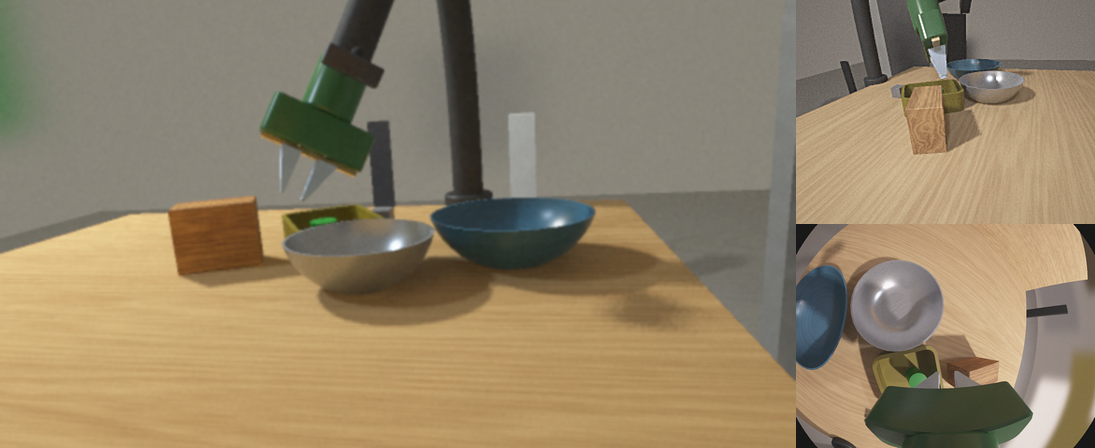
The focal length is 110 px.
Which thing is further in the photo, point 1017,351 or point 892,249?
point 1017,351

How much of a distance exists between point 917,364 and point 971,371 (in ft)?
0.37

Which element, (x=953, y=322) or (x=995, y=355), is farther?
(x=995, y=355)

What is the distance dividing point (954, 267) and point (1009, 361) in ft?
1.44

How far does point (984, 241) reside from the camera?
14.82 inches

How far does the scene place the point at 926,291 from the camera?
203mm

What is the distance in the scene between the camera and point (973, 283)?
1.007 ft

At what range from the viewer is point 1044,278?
1.345 feet

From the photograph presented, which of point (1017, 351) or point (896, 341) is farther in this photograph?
point (1017, 351)

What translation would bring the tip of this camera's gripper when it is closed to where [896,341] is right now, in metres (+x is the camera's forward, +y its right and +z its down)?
(0.017, -0.088, -0.050)

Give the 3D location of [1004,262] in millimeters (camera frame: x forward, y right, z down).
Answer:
(458, 354, -438)

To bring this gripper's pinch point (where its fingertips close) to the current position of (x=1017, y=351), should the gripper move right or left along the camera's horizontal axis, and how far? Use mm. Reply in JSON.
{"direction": "right", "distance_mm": 380}

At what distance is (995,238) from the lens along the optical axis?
1.176ft

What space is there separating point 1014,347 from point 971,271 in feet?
1.31

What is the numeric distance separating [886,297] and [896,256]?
0.12 m

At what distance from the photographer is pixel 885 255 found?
6.87 inches

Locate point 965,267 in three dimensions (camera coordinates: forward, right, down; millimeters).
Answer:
(295, 67, -228)

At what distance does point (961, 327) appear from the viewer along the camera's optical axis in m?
0.28

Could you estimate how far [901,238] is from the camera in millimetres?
188

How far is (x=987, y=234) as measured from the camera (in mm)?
357

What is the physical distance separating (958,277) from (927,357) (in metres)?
0.24

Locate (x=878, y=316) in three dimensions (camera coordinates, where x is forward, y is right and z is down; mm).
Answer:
(176, -130, -38)

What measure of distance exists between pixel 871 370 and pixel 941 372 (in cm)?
16.3

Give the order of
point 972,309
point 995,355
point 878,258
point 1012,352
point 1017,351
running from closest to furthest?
point 878,258 < point 972,309 < point 995,355 < point 1012,352 < point 1017,351

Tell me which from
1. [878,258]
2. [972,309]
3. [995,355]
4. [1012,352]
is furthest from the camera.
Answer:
[1012,352]

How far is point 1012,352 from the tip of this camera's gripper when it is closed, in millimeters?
428
